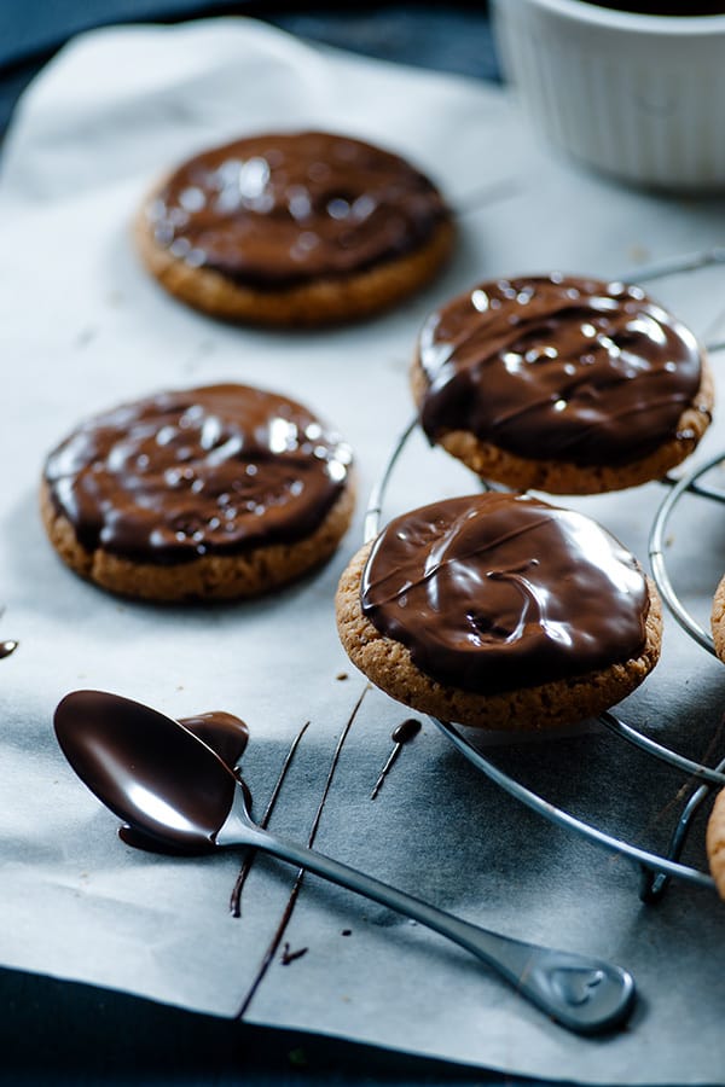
**please estimate depth for the round cookie seen at (499, 612)
1) 595 mm
2) 970 mm
3) 365 mm**
3

**Now find how far point (80, 447) is from the round cookie seen at (499, 612).
1) 132 mm
2) 93 mm
3) 66 mm**
1

**how far past point (654, 365) is point (384, 176), depth-wise
1) 128 mm
2) 319 mm
3) 202 mm**
1

**camera to the metal spoon seen at (219, 817) distance pls
1) 541 mm
2) 255 mm
3) 371 mm
4) 787 mm**
3

**how far away is point (80, 447) from the camera in this shot
1) 129 mm
2) 69 mm
3) 451 mm
4) 241 mm**
3

**Is the camera more than 300 mm away from point (620, 82)?
1) No
2) Yes**
2

**Could you work out the distance between the metal spoon seen at (219, 817) and point (620, 82)?
1) 492 mm
2) 998 mm
3) 243 mm
4) 120 mm**
3

